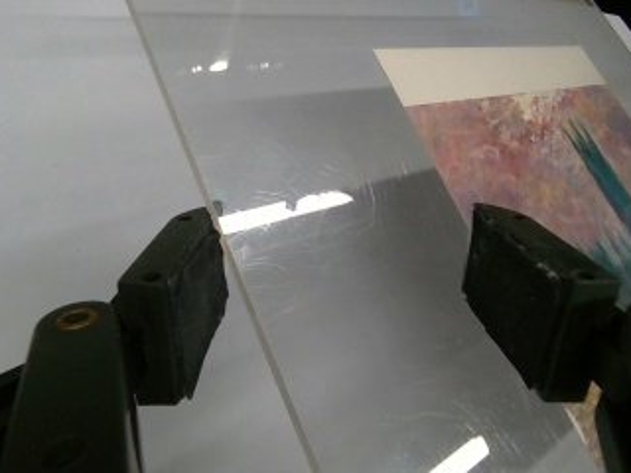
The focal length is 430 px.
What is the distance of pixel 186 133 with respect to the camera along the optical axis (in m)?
0.169

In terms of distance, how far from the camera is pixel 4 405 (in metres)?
0.062

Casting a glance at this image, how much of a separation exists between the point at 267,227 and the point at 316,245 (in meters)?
0.022

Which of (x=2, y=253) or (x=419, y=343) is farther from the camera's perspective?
(x=419, y=343)

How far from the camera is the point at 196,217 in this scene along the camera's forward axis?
95 mm

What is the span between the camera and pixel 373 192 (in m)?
0.200

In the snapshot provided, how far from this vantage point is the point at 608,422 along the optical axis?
0.067 metres

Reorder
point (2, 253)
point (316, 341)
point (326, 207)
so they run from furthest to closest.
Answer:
point (326, 207)
point (316, 341)
point (2, 253)

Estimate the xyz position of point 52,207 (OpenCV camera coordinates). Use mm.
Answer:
(-85, -9, 137)

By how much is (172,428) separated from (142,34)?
0.154 meters

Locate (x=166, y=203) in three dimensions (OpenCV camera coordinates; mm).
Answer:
(-54, -12, 155)

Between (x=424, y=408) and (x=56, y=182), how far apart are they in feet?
0.517

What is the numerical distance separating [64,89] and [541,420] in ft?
0.781

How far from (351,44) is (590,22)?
12.24 inches

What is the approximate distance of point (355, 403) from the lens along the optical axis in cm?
15.5

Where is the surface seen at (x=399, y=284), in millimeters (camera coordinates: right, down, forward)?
(36, 21, 186)

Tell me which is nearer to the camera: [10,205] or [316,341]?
[10,205]

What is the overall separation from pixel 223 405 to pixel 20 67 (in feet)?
0.451

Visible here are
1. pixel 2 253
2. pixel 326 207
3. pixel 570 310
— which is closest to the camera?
pixel 570 310

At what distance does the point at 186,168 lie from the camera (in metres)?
0.163

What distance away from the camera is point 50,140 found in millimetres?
145

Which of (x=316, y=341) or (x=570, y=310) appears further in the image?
(x=316, y=341)

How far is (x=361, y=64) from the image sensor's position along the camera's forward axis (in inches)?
9.12
